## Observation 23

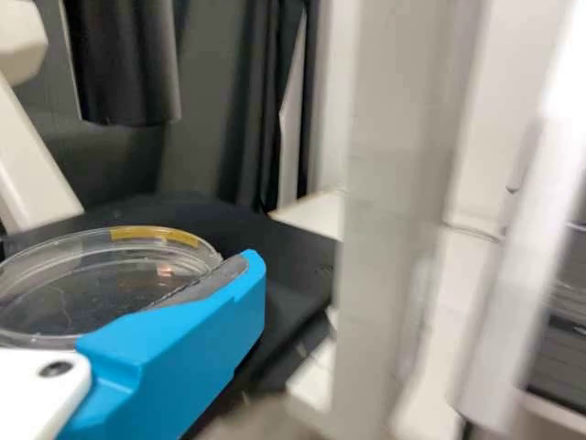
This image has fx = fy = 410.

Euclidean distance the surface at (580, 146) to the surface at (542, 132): 0.014 meters
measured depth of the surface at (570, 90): 0.146 meters
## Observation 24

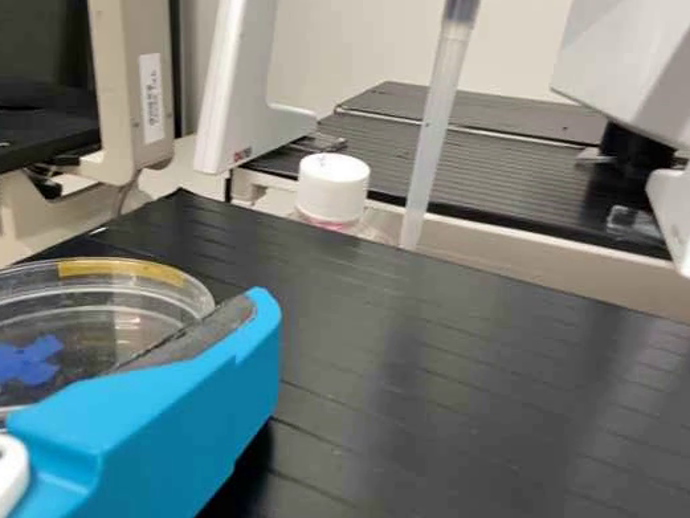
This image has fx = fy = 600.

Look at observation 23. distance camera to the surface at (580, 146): 0.146 meters
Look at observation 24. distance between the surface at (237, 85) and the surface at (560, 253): 0.216 meters
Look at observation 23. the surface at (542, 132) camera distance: 0.155 meters
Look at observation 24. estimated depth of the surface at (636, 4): 0.421 meters
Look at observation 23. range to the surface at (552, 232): 0.156 meters
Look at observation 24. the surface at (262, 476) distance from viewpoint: 0.155 meters
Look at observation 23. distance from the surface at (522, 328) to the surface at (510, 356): 0.013 meters
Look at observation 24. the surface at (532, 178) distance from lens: 0.456 meters
